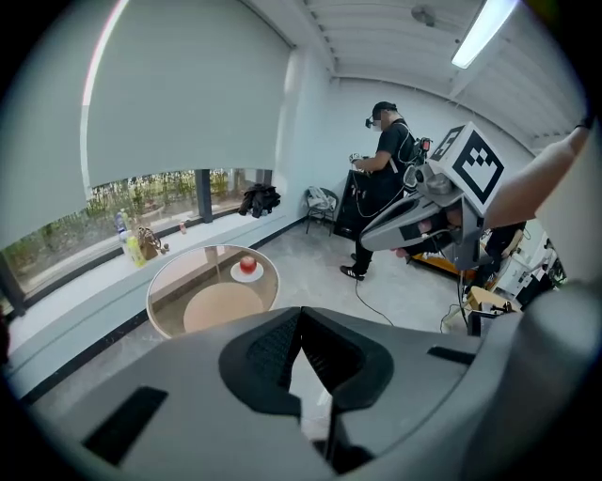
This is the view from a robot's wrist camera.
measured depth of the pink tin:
Not in this picture.
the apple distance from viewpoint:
0.62 m.
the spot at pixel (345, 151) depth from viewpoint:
2.15 m.
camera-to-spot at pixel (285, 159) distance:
1.63 m.
